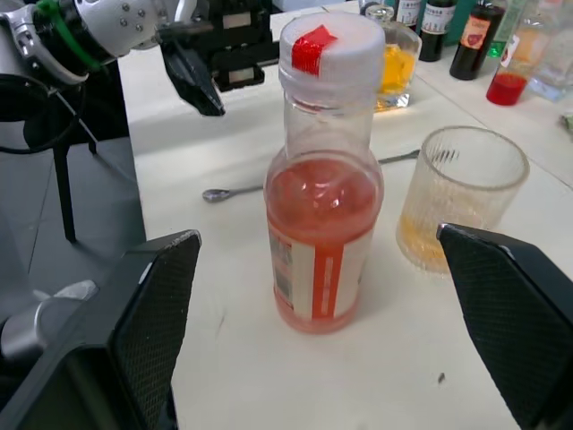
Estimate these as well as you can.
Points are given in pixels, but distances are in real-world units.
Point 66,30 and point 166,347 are 11.7 in apart.
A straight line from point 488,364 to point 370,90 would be 3.8 in long.
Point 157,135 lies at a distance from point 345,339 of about 12.2 in.
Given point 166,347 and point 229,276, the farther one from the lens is point 229,276.
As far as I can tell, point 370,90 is 5.1 in from the camera.
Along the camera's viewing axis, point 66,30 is 10.7 in out.
